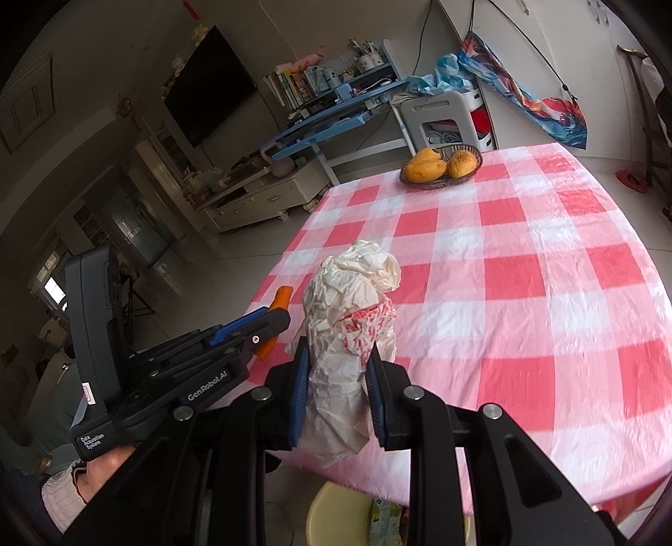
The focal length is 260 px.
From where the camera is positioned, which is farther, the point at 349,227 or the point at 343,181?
the point at 343,181

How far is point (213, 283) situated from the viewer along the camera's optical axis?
5.804ft

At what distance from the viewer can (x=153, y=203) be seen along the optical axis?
11.272ft

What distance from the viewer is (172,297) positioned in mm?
2123

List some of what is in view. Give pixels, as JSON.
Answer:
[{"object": "pale yellow bin", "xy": [336, 513]}]

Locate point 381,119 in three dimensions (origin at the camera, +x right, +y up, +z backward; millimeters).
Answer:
(266, 953, -1281)

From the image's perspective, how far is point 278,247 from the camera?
158.6 centimetres

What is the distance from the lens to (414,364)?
185mm

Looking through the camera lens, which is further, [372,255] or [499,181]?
[499,181]

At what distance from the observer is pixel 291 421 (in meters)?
0.069

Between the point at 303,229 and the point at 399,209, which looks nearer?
the point at 399,209

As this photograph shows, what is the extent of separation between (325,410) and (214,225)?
9.328 feet

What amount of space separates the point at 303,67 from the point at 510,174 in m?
1.477

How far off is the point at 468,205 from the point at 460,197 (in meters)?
0.028

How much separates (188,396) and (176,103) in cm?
285.1

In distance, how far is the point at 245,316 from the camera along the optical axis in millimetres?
197

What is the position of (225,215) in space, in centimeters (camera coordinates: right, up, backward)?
(-105.5, 64.5, -226.6)

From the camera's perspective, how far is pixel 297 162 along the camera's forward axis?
1.611 metres
